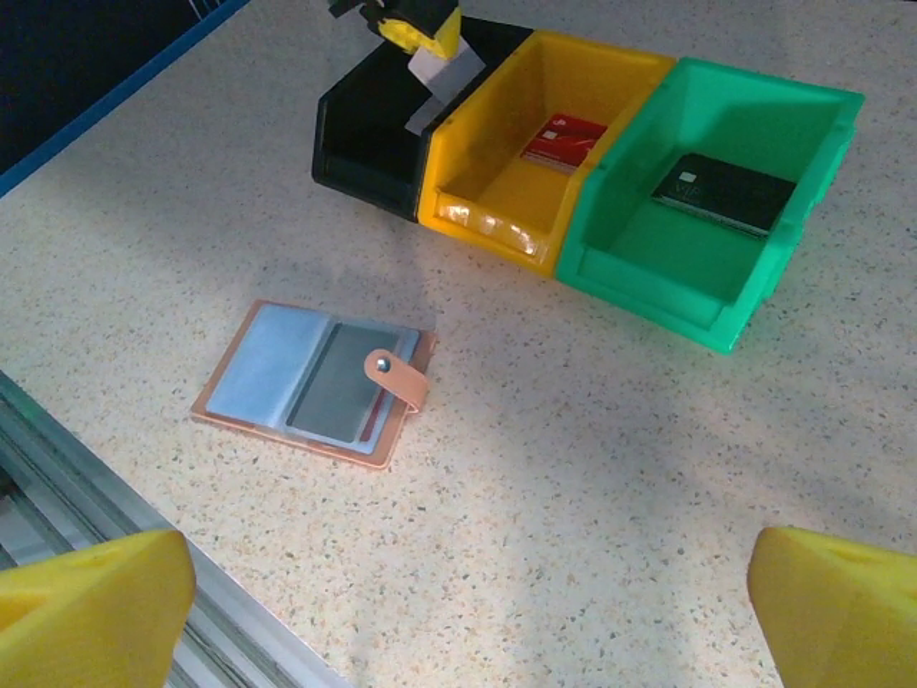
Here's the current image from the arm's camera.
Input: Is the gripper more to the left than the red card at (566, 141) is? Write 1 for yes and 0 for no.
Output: 1
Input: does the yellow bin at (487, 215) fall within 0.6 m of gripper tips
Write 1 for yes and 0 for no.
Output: 1
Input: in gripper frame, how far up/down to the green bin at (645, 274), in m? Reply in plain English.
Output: For the arm to point straight at the green bin at (645, 274), its up/down shift in the tool frame is 0.038 m down.
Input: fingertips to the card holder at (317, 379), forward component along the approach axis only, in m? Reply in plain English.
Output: Only counting the approach direction, the card holder at (317, 379) is forward of the fingertip plane by 0.277 m.
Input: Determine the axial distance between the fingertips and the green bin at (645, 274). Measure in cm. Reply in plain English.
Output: In the gripper's forward direction, the gap from the tips to the green bin at (645, 274) measures 26.1 cm.
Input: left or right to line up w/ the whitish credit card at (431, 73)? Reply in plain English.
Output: To grasp the whitish credit card at (431, 73), the jaws have to slide left.
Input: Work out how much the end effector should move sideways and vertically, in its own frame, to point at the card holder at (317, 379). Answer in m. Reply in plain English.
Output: In the gripper's frame, pointing the fingers straight at the card holder at (317, 379) calls for a shift of 0.104 m to the left and 0.121 m down.
